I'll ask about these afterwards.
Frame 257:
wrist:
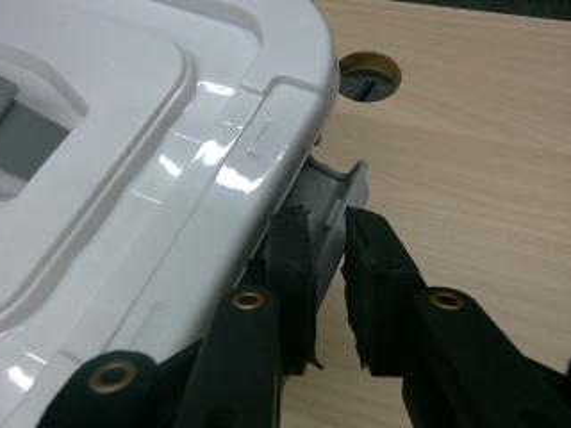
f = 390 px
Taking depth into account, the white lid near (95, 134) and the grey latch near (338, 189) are 81 mm apart.
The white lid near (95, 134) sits 123 mm from the camera.
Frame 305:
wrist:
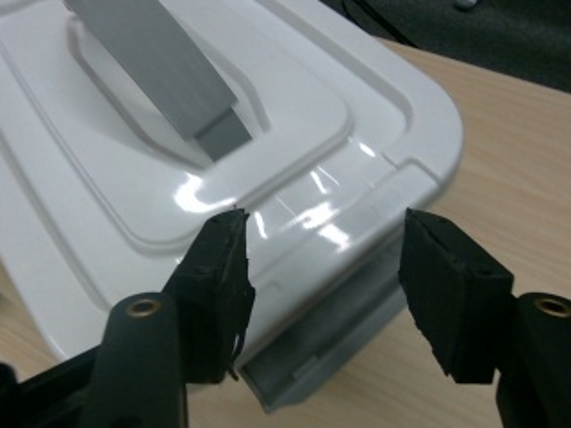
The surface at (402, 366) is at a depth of 228 mm.
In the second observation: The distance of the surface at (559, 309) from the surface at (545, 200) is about 261 mm.
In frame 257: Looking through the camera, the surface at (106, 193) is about 111 mm away.
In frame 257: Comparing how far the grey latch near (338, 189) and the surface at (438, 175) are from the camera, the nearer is the grey latch near (338, 189).
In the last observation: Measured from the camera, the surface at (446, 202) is 284 mm away.
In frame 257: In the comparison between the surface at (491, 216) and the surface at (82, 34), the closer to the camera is the surface at (82, 34).
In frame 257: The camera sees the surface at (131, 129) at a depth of 122 mm.
